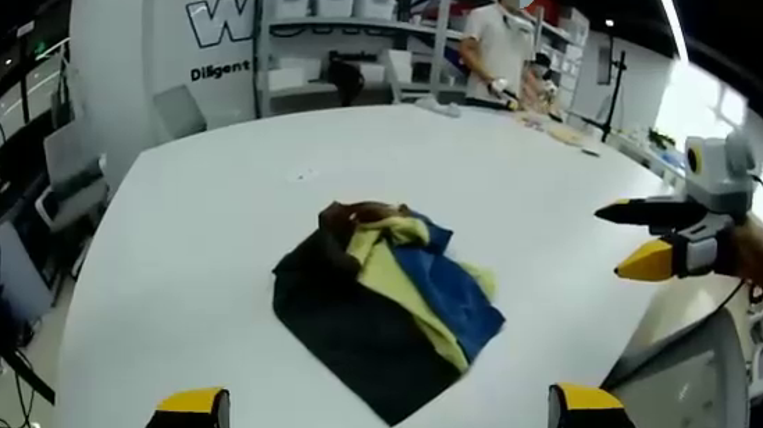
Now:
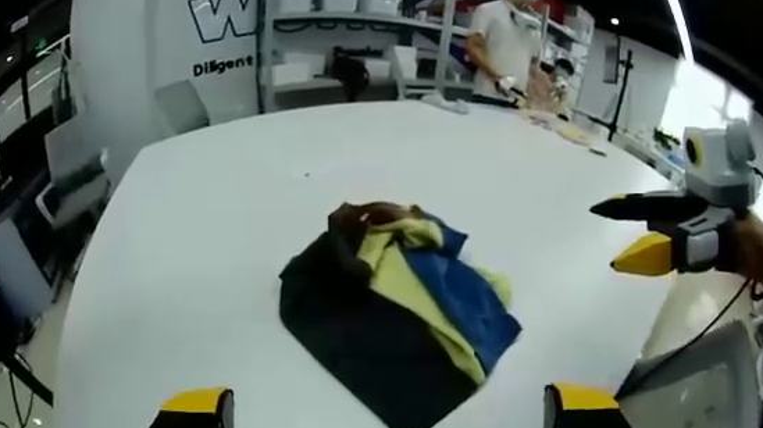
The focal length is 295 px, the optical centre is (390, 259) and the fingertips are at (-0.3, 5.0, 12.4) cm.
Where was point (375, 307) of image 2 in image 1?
[364, 300]
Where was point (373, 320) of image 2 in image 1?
[361, 312]
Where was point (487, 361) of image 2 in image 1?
[469, 350]
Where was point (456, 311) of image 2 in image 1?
[439, 303]
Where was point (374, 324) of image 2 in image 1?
[362, 316]
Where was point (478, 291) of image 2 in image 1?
[462, 284]
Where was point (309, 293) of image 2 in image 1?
[301, 288]
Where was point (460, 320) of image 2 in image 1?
[443, 311]
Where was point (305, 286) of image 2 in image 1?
[297, 282]
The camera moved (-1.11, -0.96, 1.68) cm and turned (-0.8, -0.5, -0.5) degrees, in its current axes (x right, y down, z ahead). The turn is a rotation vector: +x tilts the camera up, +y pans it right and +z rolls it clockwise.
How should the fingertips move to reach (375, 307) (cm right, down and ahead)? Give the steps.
Match in image 1: (364, 300)
Lens distortion: too large to triangulate
Depth by eye ≈ 30.7 cm
Right of the camera = (x - centre x) × depth / focal length = (375 - 390) × 30.7 / 295 = -1.6 cm
Down from the camera = (y - centre y) × depth / focal length = (307 - 259) × 30.7 / 295 = 5.0 cm
Offset = (right, down, depth) - fingertips = (-1.6, 5.0, 30.7) - (-0.3, 5.0, 12.4) = (-1.3, 0.0, 18.3) cm
Would the fingertips close on that exact spot? no
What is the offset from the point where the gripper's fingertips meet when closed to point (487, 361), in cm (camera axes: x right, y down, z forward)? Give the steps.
Match in image 1: (469, 350)
Lens distortion: too large to triangulate
Depth by eye ≈ 26.0 cm
Right of the camera ≈ 9.2 cm
Down from the camera ≈ 9.8 cm
Offset = (right, down, depth) - fingertips = (9.2, 9.8, 26.0) - (-0.3, 5.0, 12.4) = (9.5, 4.8, 13.6) cm
Would the fingertips close on that exact spot? no
